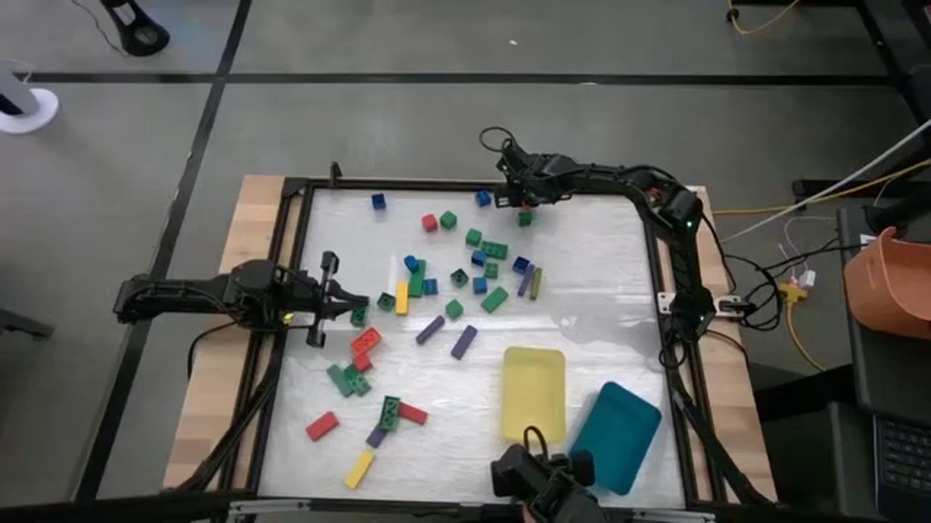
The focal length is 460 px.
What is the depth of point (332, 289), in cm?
86.7
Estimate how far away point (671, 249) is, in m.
0.828
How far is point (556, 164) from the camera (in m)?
0.901
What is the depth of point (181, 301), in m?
0.879
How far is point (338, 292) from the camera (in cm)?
87.5
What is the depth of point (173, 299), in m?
0.872
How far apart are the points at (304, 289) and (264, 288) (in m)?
0.068
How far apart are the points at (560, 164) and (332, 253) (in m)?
0.470
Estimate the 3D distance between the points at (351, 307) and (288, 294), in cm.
11.7
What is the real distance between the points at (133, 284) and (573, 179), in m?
0.857
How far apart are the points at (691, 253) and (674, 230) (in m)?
0.100
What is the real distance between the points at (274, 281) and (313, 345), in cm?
13.4
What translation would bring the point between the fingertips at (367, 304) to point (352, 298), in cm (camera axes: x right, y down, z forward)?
-2.6, -1.2, -0.7
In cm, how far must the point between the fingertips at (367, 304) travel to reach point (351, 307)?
3.1
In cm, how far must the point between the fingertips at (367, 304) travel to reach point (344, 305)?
4.3
